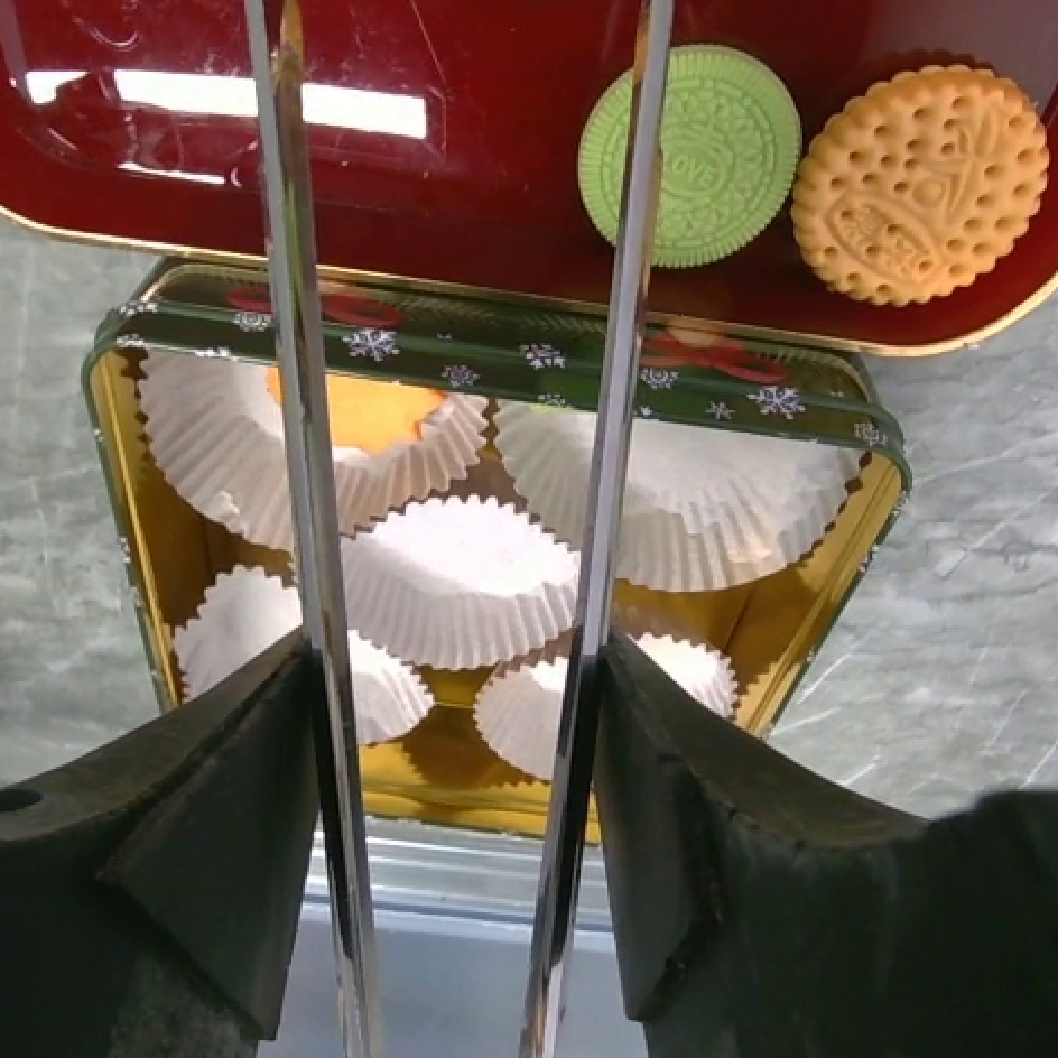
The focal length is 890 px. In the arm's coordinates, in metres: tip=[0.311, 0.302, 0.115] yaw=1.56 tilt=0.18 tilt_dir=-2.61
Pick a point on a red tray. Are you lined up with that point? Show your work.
Red tray: at (93, 117)
Where the gripper would land: (499, 399)
Error right in the image ≈ -0.091 m
Error up in the image ≈ 0.055 m
Image right, in the arm's axes = (cos(yaw), sin(yaw)) = (cos(1.56), sin(1.56)) = (0.011, 1.000)
Image up, in the arm's axes = (-sin(yaw), cos(yaw)) = (-1.000, 0.011)
Move = error right * image right + error up * image up = -0.091 * (0.011, 1.000) + 0.055 * (-1.000, 0.011) = (-0.056, -0.090) m
Goal = tip + move = (0.311, 0.302) + (-0.056, -0.090) = (0.255, 0.212) m
Length of the move = sqrt((-0.056)^2 + (-0.090)^2) = 0.106 m
Lined up (within 0.02 m)? 0.106 >= 0.02, so no
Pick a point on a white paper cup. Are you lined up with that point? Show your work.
White paper cup: at (211, 409)
Where the gripper would land: (499, 399)
Error right in the image ≈ -0.074 m
Error up in the image ≈ -0.011 m
Image right, in the arm's axes = (cos(yaw), sin(yaw)) = (cos(1.56), sin(1.56)) = (0.011, 1.000)
Image up, in the arm's axes = (-sin(yaw), cos(yaw)) = (-1.000, 0.011)
Move = error right * image right + error up * image up = -0.074 * (0.011, 1.000) + (-0.011) * (-1.000, 0.011) = (0.010, -0.074) m
Goal = tip + move = (0.311, 0.302) + (0.010, -0.074) = (0.321, 0.228) m
Length of the move = sqrt(0.010^2 + (-0.074)^2) = 0.075 m
Lined up (within 0.02 m)? 0.075 >= 0.02, so no
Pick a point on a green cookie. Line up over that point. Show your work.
Green cookie: at (729, 113)
Where the gripper would land: (499, 399)
Error right in the image ≈ 0.043 m
Error up in the image ≈ 0.061 m
Image right, in the arm's axes = (cos(yaw), sin(yaw)) = (cos(1.56), sin(1.56)) = (0.011, 1.000)
Image up, in the arm's axes = (-sin(yaw), cos(yaw)) = (-1.000, 0.011)
Move = error right * image right + error up * image up = 0.043 * (0.011, 1.000) + 0.061 * (-1.000, 0.011) = (-0.061, 0.044) m
Goal = tip + move = (0.311, 0.302) + (-0.061, 0.044) = (0.250, 0.346) m
Length of the move = sqrt((-0.061)^2 + 0.044^2) = 0.075 m
Already lined up (within 0.02 m)? 0.075 >= 0.02, so no
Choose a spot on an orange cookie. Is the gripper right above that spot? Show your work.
Orange cookie: at (924, 178)
Where the gripper would land: (499, 399)
Error right in the image ≈ 0.083 m
Error up in the image ≈ 0.050 m
Image right, in the arm's axes = (cos(yaw), sin(yaw)) = (cos(1.56), sin(1.56)) = (0.011, 1.000)
Image up, in the arm's axes = (-sin(yaw), cos(yaw)) = (-1.000, 0.011)
Move = error right * image right + error up * image up = 0.083 * (0.011, 1.000) + 0.050 * (-1.000, 0.011) = (-0.049, 0.084) m
Goal = tip + move = (0.311, 0.302) + (-0.049, 0.084) = (0.262, 0.386) m
Length of the move = sqrt((-0.049)^2 + 0.084^2) = 0.097 m
Lined up (within 0.02 m)? 0.097 >= 0.02, so no
